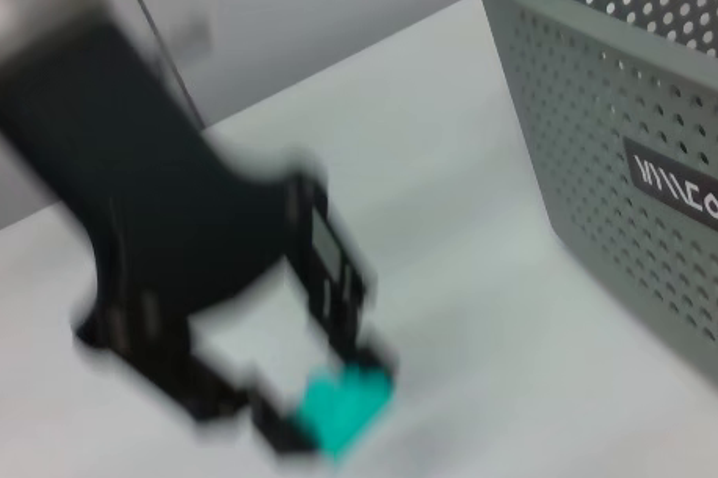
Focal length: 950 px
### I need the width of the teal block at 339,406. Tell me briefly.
The teal block at 339,406 measures 1.2 in across.

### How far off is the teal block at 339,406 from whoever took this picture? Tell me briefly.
The teal block at 339,406 appears at a camera distance of 13.4 in.

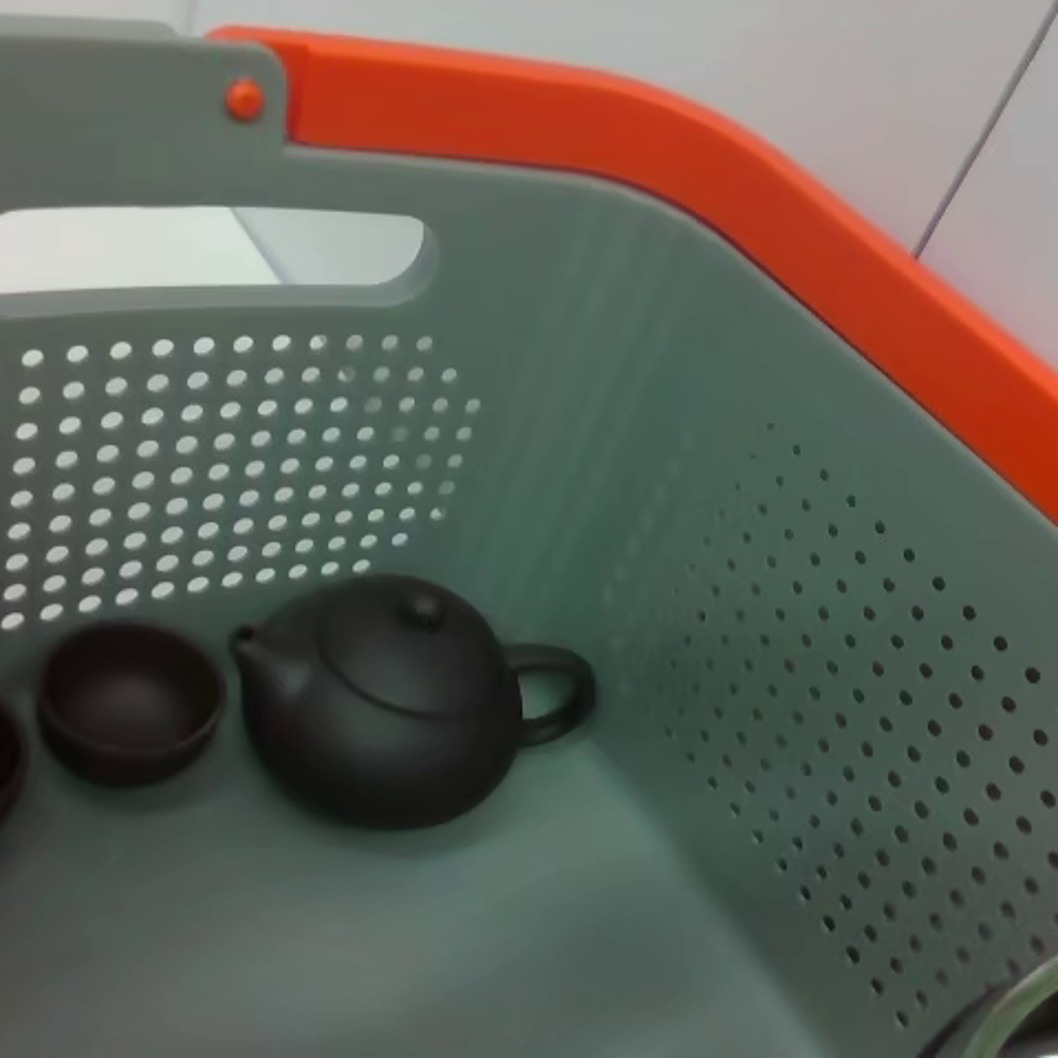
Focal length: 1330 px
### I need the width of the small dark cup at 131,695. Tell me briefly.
The small dark cup at 131,695 measures 1.8 in across.

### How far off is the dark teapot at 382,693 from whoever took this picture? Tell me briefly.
The dark teapot at 382,693 appears at a camera distance of 13.9 in.

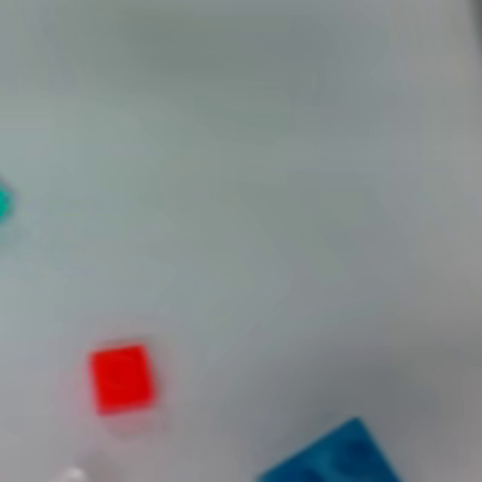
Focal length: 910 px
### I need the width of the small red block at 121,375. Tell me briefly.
The small red block at 121,375 measures 0.6 in across.

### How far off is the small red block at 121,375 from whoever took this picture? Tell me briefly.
The small red block at 121,375 appears at a camera distance of 9.8 in.

